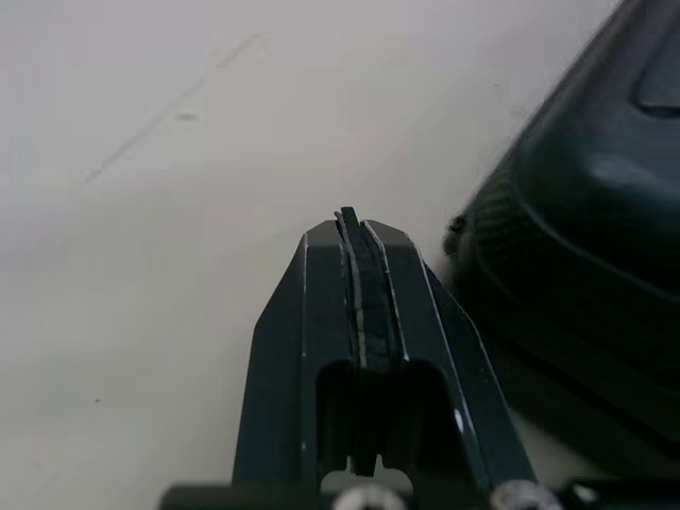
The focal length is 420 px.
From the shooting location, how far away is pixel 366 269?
6.6 cm

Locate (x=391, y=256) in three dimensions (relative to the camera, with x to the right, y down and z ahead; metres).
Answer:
(0.008, 0.000, 0.068)

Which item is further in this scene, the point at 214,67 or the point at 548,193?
the point at 214,67

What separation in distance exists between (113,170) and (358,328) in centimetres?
10.5

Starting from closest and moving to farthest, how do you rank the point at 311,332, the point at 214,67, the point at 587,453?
the point at 311,332 < the point at 587,453 < the point at 214,67

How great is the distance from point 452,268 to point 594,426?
38 mm

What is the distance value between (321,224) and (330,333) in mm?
31

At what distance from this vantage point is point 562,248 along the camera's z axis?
0.06 meters

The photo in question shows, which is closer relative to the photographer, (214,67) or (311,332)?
(311,332)

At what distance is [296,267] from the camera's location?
0.222 ft

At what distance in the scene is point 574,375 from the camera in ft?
0.23

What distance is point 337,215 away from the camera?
83 mm

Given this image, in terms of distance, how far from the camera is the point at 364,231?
7.7 cm

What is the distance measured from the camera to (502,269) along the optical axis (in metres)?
0.07

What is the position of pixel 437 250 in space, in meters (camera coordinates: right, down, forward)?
(0.022, -0.001, 0.093)

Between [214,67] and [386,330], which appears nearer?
[386,330]

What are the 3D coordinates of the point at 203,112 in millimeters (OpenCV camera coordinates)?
(-46, -47, 140)

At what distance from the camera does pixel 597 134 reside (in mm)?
70

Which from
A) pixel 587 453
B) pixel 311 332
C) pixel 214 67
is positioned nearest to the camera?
pixel 311 332

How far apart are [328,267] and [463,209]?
44 millimetres

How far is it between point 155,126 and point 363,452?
0.12 meters

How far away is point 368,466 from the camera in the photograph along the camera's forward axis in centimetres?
6.5
